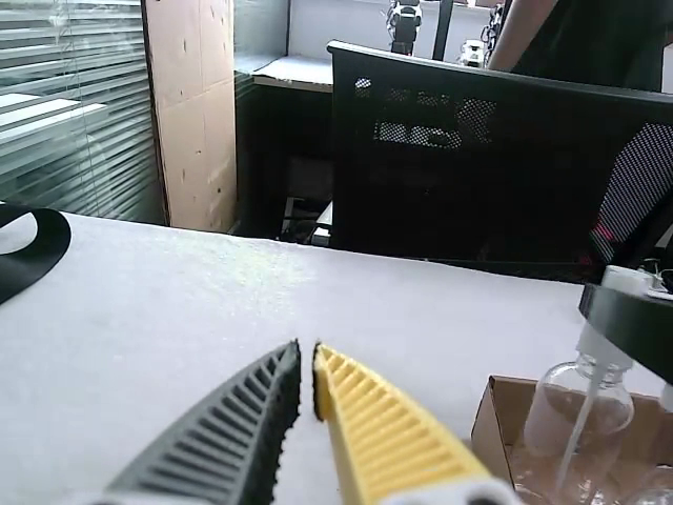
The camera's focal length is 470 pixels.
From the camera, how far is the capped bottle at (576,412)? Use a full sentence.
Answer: The distance between the lens and the capped bottle at (576,412) is 0.222 metres.
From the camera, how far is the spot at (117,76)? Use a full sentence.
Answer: The distance between the lens and the spot at (117,76) is 0.909 metres.
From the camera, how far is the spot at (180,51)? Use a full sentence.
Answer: The distance between the lens and the spot at (180,51) is 1.064 metres.
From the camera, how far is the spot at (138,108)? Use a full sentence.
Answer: The distance between the lens and the spot at (138,108) is 0.988 metres.
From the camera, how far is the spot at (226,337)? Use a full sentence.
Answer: The distance between the lens and the spot at (226,337) is 0.381 metres.
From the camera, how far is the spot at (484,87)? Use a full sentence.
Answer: The distance between the lens and the spot at (484,87) is 0.548 metres.
